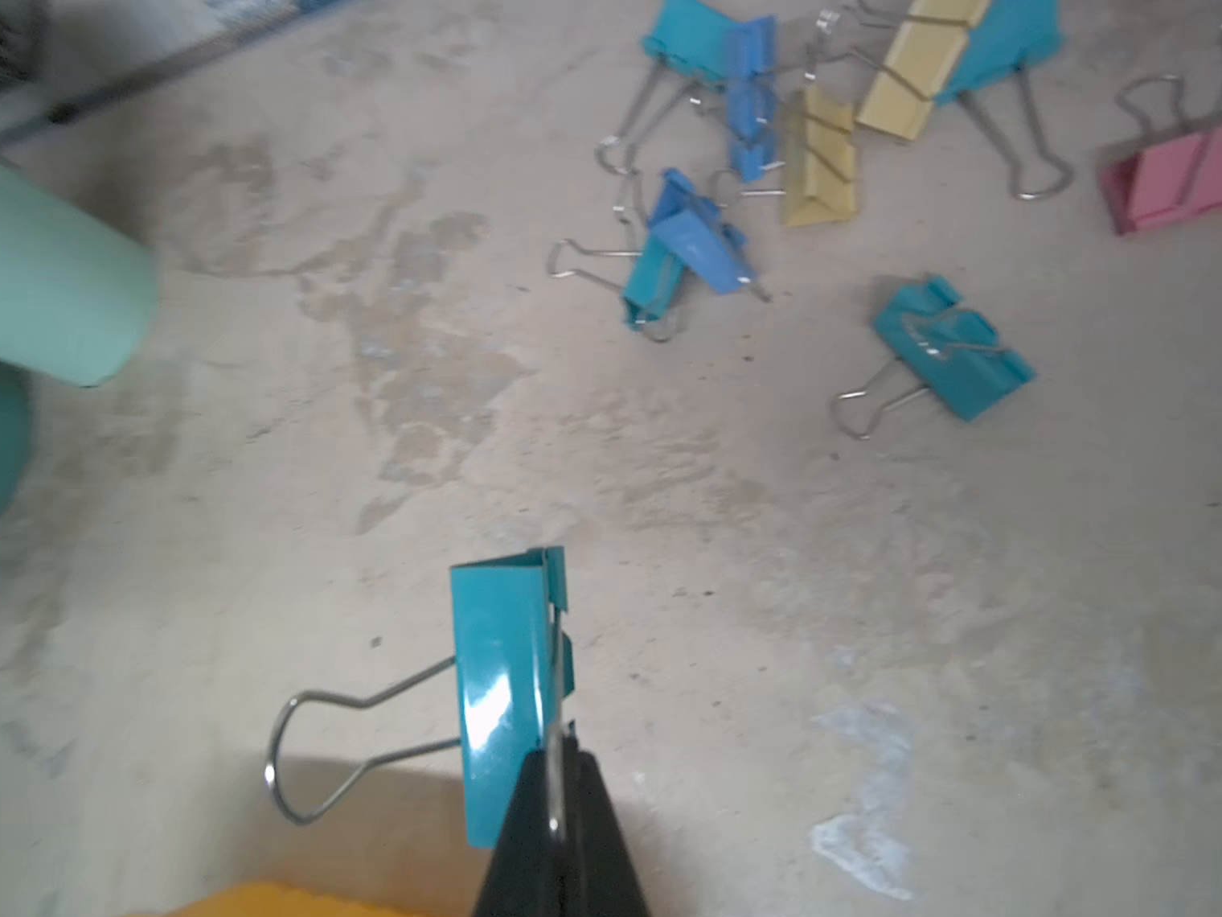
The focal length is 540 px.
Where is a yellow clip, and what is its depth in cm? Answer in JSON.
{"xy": [929, 45], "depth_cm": 21.3}
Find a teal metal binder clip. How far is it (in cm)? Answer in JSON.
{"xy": [940, 336], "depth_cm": 20.5}
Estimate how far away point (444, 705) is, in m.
0.252
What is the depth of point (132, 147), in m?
0.428
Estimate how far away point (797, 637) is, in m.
0.212
